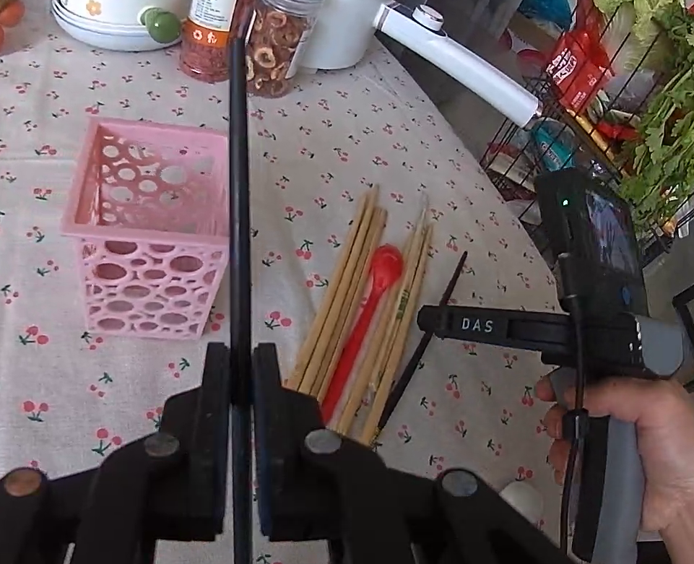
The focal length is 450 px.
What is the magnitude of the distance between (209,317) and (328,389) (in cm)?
8.6

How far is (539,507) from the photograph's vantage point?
27.8 centimetres

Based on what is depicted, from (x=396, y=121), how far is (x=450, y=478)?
468mm

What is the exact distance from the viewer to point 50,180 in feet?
0.838

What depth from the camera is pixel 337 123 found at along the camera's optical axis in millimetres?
434

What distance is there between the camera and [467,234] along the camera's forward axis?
42.1 centimetres

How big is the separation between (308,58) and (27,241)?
343 mm

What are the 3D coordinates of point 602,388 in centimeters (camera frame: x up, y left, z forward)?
(-5.3, -12.8, 18.8)

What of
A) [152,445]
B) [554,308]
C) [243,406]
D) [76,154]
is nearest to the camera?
[152,445]

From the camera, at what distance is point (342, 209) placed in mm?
367

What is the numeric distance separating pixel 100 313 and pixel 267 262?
12.6 centimetres

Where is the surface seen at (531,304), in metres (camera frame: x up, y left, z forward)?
(-0.024, -0.179, 0.401)

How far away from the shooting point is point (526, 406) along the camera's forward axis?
0.328 metres

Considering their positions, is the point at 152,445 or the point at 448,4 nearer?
the point at 152,445

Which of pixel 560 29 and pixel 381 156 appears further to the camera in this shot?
pixel 560 29

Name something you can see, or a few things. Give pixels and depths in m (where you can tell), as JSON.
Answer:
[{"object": "black chopstick", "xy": [238, 196]}, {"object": "white spoon", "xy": [523, 502]}, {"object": "pink holder", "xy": [152, 232], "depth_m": 0.164}]

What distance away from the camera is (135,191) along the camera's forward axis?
0.727 feet

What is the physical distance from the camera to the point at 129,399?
0.213m
